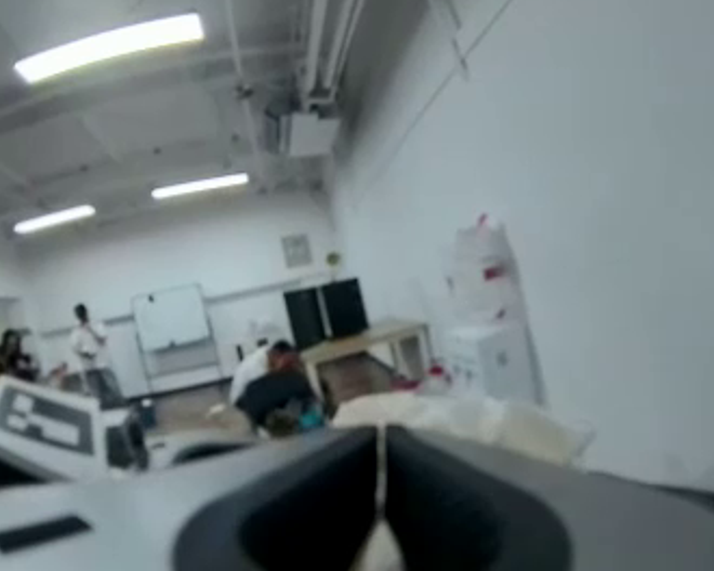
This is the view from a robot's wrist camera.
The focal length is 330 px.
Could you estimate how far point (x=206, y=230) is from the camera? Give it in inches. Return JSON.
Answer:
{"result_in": 195.2}
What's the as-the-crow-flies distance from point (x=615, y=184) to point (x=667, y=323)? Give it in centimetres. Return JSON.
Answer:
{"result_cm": 46.2}
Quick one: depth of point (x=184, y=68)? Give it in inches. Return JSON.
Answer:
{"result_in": 98.8}
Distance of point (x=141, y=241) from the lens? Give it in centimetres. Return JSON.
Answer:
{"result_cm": 470.6}
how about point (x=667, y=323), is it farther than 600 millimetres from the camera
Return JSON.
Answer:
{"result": true}
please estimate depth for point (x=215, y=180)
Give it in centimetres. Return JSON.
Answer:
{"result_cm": 385.1}
